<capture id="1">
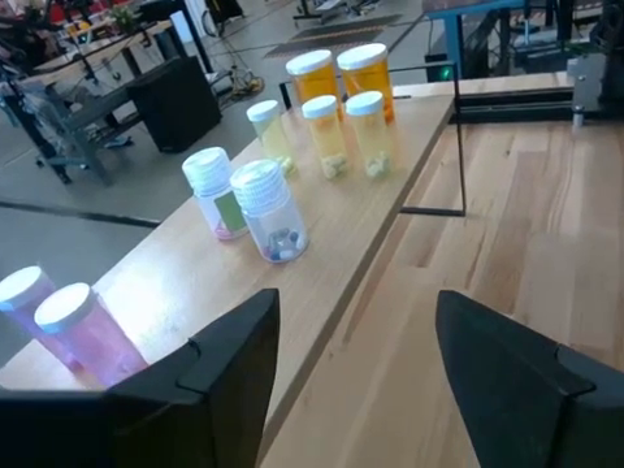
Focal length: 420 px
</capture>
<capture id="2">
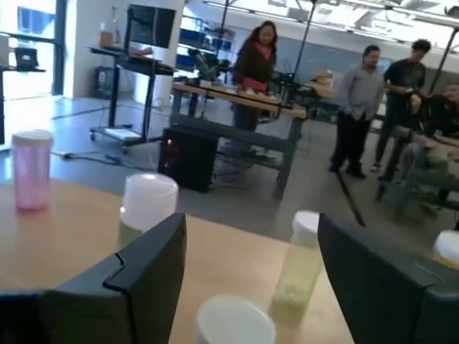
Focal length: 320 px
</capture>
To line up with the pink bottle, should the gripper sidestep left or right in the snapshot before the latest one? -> left
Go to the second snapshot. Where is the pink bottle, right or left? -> left
